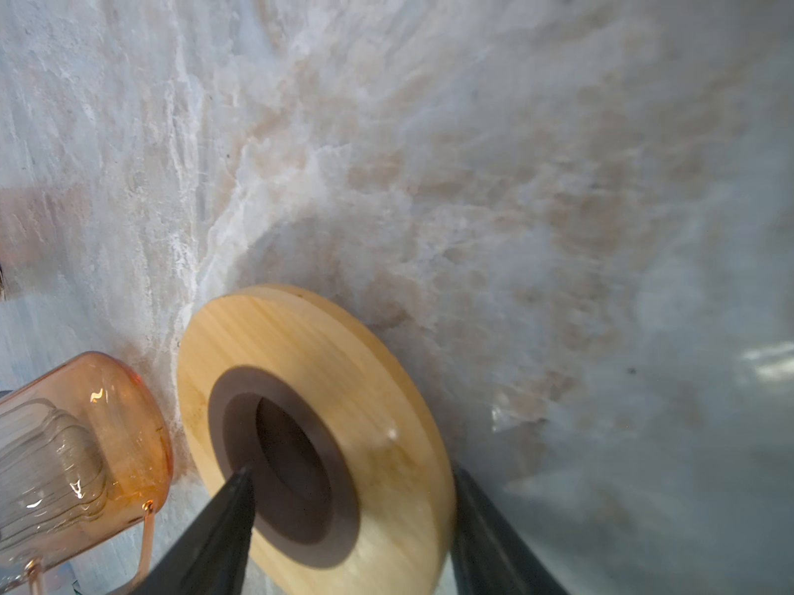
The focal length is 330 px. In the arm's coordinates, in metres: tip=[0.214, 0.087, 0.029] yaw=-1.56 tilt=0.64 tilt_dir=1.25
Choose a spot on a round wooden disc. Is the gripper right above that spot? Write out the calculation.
Round wooden disc: pixel (274, 329)
Going straight down, the gripper lands at: (346, 487)
Error right in the picture ~ -0.016 m
Error up in the picture ~ 0.045 m
Picture right, in the arm's axes = (cos(yaw), sin(yaw)) = (cos(-1.56), sin(-1.56)) = (0.011, -1.000)
Picture up, in the arm's axes = (-sin(yaw), cos(yaw)) = (1.000, 0.011)
Move = error right * picture right + error up * picture up = -0.016 * (0.011, -1.000) + 0.045 * (1.000, 0.011) = (0.045, 0.016) m
Goal = tip + move = (0.214, 0.087) + (0.045, 0.016) = (0.259, 0.103) m
Length of the move = sqrt(0.045**2 + 0.016**2) = 0.048 m
Lined up (within 0.02 m)? 0.048 >= 0.02, so no
